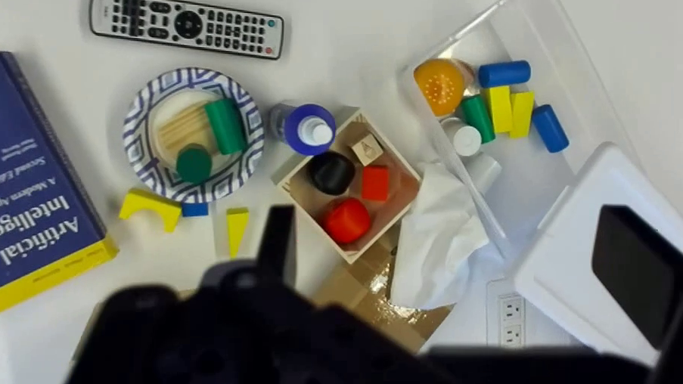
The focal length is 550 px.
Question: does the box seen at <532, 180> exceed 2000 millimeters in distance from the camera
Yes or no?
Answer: No

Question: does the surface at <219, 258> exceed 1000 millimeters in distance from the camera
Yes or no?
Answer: No

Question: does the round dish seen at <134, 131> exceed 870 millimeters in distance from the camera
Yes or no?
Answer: No

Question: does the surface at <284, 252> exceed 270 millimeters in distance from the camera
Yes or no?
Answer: No

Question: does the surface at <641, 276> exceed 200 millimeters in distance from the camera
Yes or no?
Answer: No

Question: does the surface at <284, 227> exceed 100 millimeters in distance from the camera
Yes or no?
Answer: Yes

